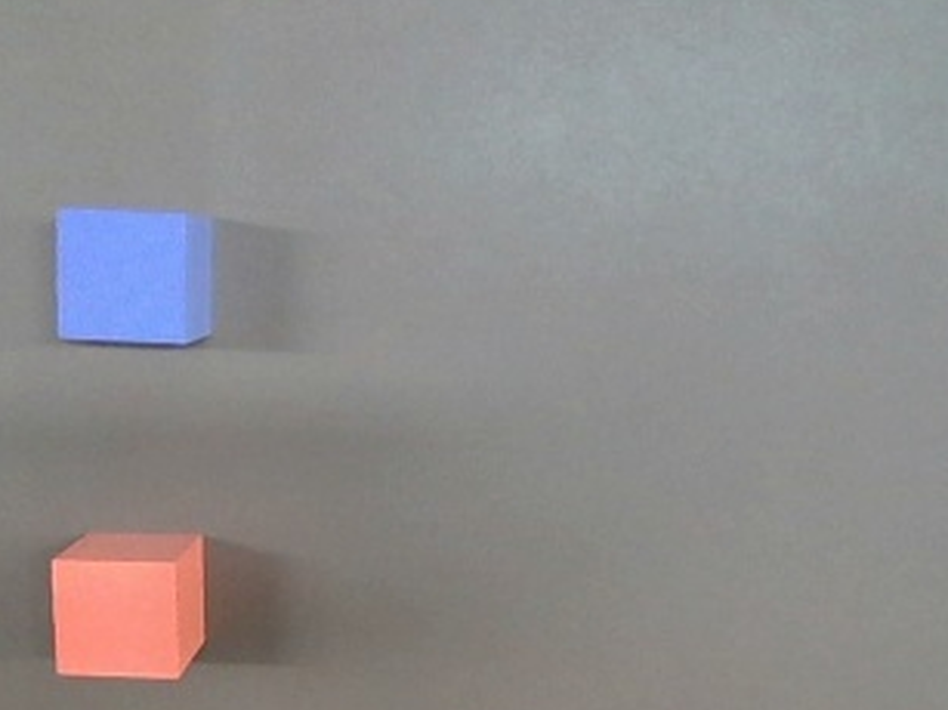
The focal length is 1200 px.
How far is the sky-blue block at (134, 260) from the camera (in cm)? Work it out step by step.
True size ≈ 5.9 cm
Edges: (134, 211), (134, 341)
Apparent size = 341 − 211 = 130 px
Depth = focal length × true size ÷ apparent size = 1200 × 5.9 ÷ 130 = 54.5 cm
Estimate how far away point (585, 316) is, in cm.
60.9
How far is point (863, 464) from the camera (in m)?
0.62
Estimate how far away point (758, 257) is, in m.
0.60
